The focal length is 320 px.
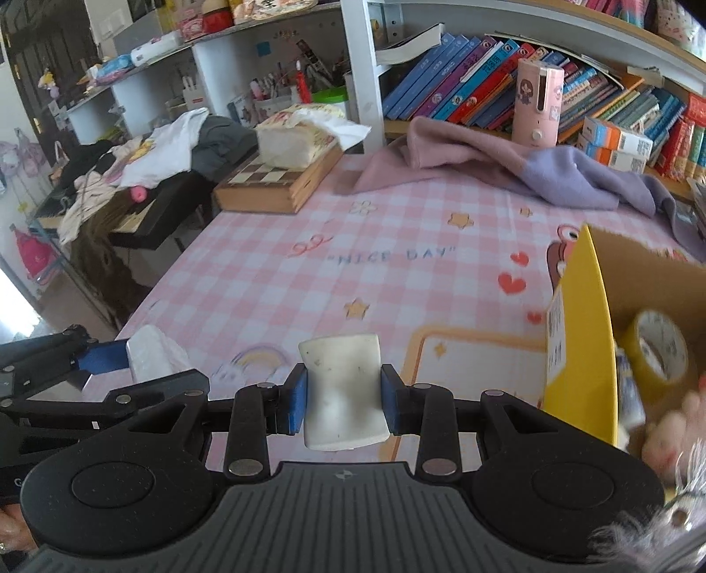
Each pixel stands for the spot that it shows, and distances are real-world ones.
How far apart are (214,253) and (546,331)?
445 mm

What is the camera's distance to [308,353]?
0.14m

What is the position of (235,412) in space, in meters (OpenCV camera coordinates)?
(-0.027, 0.031, 0.078)

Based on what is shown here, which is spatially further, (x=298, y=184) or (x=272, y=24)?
(x=272, y=24)

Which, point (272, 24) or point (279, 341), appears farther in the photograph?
point (272, 24)

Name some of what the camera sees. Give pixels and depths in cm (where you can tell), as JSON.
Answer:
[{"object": "tissue pack", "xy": [296, 141], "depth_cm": 44.6}, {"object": "chessboard box", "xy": [278, 185], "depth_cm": 46.5}, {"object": "pink dispenser", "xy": [538, 104], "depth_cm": 40.0}, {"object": "plush toy", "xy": [671, 437]}, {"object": "cream squashed foam block", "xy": [342, 392], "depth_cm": 13.3}]

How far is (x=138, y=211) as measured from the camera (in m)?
0.58

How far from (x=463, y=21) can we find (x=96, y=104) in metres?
1.34

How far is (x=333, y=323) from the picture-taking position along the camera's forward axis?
1.130ft

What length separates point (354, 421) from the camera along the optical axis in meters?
0.13

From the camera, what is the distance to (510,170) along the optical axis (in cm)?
43.2

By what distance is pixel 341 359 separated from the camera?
14.0 centimetres

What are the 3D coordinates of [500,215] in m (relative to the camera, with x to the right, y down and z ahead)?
(0.229, -0.113, 0.428)

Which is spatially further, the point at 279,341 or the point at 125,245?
the point at 125,245

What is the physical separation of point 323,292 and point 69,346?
0.892ft

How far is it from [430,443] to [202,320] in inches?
14.21

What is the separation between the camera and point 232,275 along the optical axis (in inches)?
16.55

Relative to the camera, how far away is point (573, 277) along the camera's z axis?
0.24 metres
